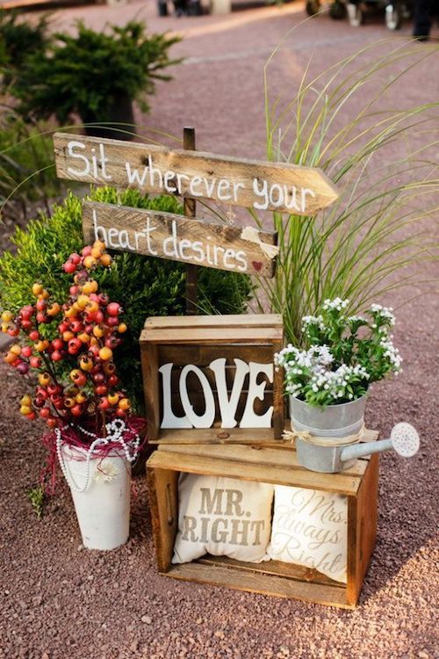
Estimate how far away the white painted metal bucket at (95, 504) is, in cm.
270.3
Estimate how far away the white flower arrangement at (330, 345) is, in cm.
234.8
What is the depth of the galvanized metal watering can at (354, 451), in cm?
234.2
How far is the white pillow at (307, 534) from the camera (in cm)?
257.2
